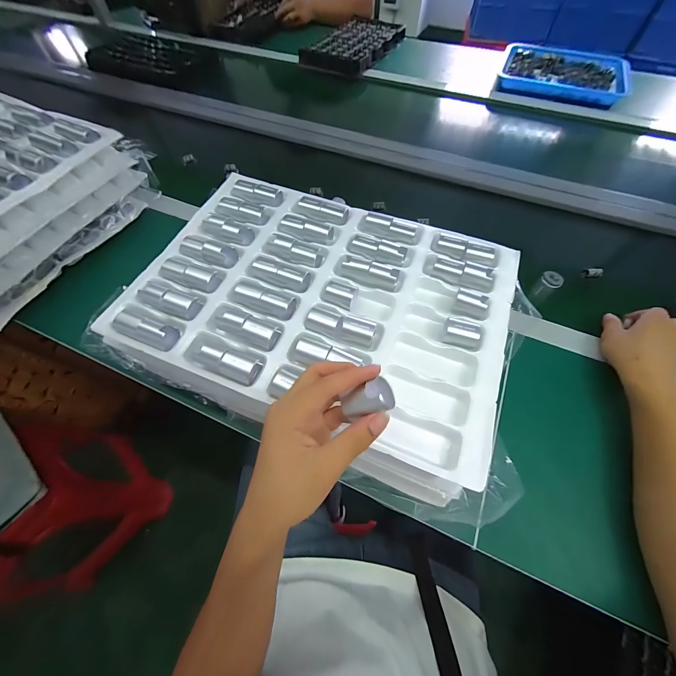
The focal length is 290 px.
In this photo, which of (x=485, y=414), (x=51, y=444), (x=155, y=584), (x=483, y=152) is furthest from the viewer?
(x=483, y=152)

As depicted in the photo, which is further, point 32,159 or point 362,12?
point 362,12

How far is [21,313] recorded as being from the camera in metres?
0.458

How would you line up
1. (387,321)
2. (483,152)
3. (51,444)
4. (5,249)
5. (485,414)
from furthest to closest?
1. (483,152)
2. (51,444)
3. (5,249)
4. (387,321)
5. (485,414)

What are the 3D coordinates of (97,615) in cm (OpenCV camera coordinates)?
(-72.9, 84.3, 88.6)

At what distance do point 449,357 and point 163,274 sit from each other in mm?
371

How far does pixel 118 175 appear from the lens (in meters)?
0.503

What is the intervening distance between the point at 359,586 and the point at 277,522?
0.287m

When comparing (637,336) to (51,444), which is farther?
(51,444)

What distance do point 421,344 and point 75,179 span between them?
579 millimetres

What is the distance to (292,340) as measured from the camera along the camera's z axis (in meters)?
0.334

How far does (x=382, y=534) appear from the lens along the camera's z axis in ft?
1.558

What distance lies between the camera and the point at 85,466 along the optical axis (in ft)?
2.735

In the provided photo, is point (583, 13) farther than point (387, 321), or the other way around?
point (583, 13)

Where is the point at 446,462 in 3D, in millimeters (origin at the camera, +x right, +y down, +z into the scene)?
(104, 120, 281)

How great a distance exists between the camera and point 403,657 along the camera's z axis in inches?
12.92

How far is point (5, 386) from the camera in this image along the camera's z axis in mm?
664

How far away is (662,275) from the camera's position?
79.8 cm

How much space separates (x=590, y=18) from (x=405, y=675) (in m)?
3.038

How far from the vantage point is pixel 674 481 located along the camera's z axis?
0.994 feet

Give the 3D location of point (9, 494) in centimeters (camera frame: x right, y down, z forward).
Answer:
(-65.4, 31.0, 58.0)

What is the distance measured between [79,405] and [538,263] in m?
1.658

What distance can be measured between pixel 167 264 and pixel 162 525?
1023 mm
